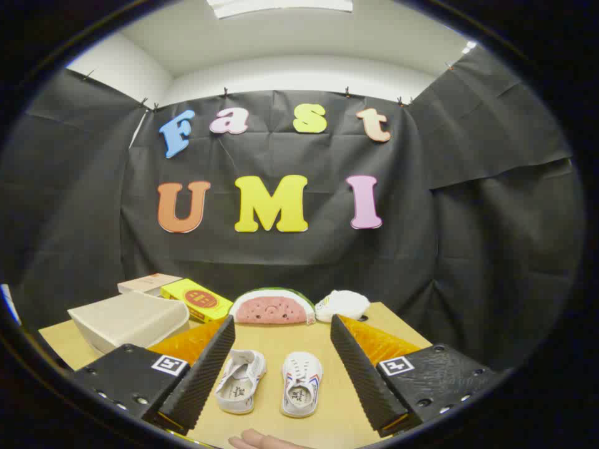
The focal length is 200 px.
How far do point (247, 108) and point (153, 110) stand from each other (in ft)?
2.77

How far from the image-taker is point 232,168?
98.5 cm

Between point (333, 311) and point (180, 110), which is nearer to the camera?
point (333, 311)

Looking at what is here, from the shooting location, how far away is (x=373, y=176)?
96.6 centimetres

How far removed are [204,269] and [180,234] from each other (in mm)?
257

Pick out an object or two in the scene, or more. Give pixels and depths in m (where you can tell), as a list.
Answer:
- yellow carton [196, 299]: 0.621 m
- wooden table [321, 430]
- watermelon slice toy [272, 307]: 0.599 m
- beige storage box [131, 322]

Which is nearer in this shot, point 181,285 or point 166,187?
point 181,285

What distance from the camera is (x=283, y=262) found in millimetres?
941

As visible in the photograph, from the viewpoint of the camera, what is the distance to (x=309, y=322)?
606 millimetres

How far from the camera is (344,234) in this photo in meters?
0.95

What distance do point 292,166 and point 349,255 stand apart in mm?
582

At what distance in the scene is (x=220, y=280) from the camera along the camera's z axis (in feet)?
3.02

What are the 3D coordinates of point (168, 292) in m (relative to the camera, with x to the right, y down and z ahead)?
(-0.467, 0.282, 0.570)

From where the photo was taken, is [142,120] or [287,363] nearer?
[287,363]

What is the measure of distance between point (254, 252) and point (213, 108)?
109.0cm

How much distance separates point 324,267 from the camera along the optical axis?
37.29 inches

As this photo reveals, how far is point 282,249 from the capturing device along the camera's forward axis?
95.6 cm

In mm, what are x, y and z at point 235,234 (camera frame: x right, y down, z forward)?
(-316, 58, 961)
